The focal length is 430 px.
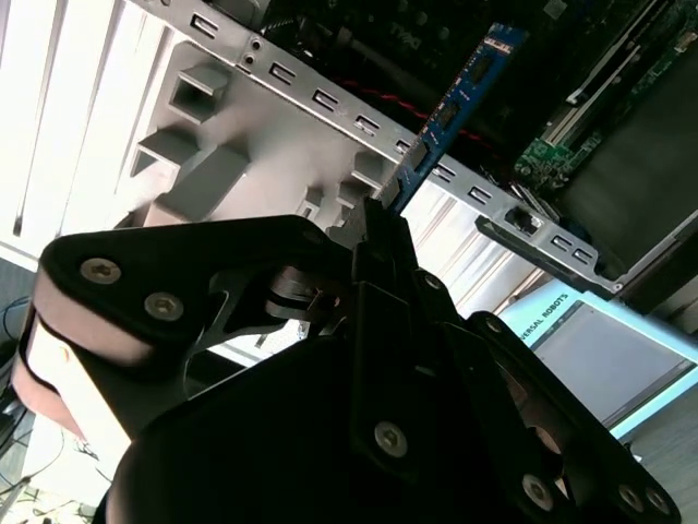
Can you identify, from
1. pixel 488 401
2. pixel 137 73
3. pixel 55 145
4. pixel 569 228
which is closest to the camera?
pixel 488 401

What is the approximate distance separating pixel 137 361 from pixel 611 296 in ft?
0.868

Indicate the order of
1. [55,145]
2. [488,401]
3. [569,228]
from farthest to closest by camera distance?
1. [55,145]
2. [569,228]
3. [488,401]

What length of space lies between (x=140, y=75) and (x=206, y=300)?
349 millimetres

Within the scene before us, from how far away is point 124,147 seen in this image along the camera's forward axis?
1.278 ft

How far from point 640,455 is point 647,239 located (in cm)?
208.6

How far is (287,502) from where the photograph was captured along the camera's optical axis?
0.190ft

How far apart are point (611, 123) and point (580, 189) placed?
5.5 cm

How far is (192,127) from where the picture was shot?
1.215ft

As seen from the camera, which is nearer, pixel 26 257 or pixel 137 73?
pixel 137 73

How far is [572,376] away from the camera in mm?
472

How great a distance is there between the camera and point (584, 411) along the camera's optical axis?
102 mm

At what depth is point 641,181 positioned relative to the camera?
29.7 cm

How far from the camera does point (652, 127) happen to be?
312 mm

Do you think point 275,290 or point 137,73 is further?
point 137,73

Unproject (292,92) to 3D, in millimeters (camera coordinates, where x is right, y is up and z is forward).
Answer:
(-25, 75, 195)

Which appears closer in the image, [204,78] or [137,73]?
[204,78]

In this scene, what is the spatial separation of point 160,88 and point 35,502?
2477mm

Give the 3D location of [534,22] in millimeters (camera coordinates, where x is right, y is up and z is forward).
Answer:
(136, 171, 310)

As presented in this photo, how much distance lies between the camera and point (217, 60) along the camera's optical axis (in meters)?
0.345

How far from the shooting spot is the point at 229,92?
355 millimetres

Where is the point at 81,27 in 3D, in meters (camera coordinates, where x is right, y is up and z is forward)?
(-0.212, 0.183, 0.339)

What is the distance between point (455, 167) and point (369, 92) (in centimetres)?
5.4
